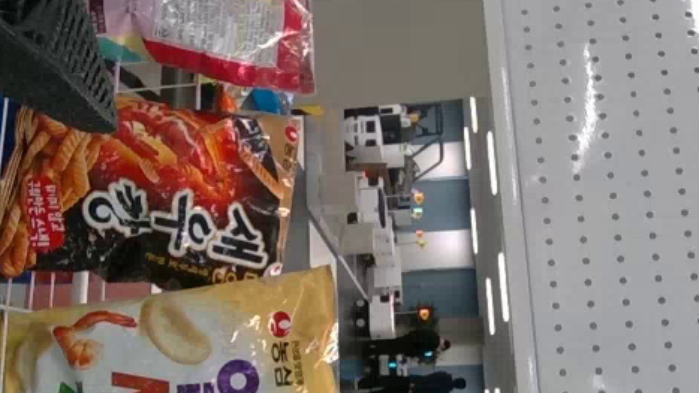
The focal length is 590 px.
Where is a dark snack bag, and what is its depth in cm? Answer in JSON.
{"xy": [177, 200], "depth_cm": 42.5}
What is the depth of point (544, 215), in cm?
43.8
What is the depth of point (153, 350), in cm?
36.7
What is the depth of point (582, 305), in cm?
42.1
